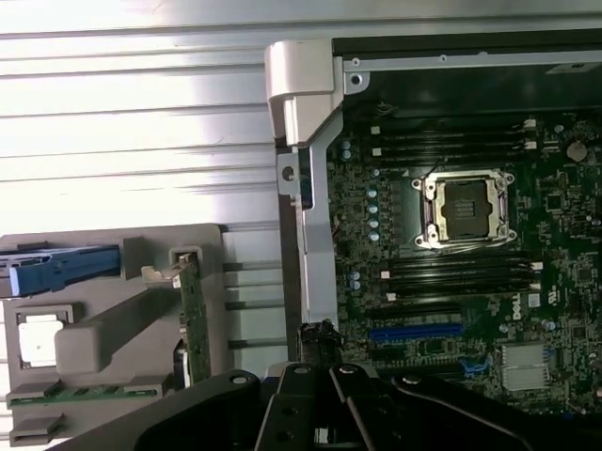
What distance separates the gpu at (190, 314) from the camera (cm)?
30.2
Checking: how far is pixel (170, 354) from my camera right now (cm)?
37.1
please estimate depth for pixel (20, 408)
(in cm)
36.3
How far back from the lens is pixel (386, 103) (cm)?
30.8
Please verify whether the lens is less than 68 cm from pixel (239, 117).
yes
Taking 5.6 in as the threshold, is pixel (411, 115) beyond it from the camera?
yes
